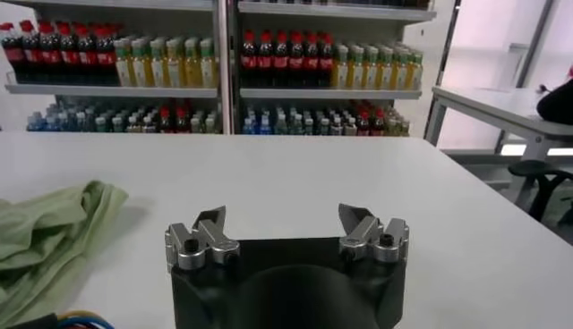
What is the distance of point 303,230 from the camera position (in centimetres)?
33.9

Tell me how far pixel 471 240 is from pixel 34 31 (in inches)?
66.02

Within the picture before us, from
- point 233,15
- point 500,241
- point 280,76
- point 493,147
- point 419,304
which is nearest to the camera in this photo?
point 419,304

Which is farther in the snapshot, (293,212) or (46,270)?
(293,212)

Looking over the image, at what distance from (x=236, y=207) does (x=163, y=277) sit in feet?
0.414

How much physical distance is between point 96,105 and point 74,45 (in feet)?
1.087

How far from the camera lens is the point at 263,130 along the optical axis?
4.705ft

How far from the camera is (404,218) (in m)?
0.365

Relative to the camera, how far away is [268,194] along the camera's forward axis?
1.326 feet

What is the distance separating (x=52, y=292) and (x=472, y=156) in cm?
266.7

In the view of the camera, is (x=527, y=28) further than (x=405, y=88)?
Yes

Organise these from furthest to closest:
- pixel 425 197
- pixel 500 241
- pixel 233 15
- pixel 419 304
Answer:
pixel 233 15 → pixel 425 197 → pixel 500 241 → pixel 419 304

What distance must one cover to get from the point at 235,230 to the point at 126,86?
4.118 ft

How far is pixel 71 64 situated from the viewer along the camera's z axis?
1.247 metres

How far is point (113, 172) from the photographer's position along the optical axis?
0.437 m

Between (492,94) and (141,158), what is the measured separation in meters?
1.276

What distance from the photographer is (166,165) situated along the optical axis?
1.528ft

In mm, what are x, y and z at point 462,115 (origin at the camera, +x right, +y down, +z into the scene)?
(1299, -376, 2191)

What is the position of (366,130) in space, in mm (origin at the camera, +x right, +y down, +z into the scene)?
(387, -175, 1477)

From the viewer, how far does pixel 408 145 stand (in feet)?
1.935

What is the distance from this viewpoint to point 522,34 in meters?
1.974

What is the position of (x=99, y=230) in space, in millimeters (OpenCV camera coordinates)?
(-202, 68, 309)

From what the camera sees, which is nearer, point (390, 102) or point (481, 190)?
point (481, 190)
